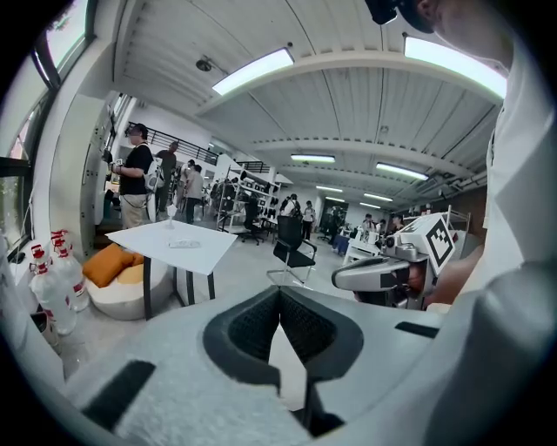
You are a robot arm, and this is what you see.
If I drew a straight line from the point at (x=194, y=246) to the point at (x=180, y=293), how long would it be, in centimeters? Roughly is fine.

89 centimeters

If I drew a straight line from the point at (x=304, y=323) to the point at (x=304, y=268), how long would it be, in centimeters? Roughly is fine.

270 centimeters

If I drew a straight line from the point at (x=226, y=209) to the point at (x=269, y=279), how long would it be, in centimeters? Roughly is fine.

244 centimeters

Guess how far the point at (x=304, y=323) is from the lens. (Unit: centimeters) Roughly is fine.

7 centimeters

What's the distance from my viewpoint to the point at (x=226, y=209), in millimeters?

3595 millimeters

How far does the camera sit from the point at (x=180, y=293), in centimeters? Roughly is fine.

110 centimeters

